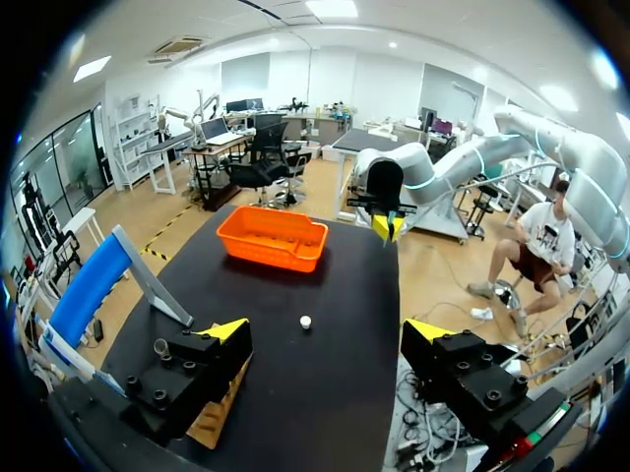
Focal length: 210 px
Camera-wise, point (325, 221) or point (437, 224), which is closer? Point (325, 221)
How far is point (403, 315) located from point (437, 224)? About 1.21 m
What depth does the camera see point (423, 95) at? About 3.47 m
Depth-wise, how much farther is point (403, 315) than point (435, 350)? About 1.25 m
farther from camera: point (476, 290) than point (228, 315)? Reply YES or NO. YES
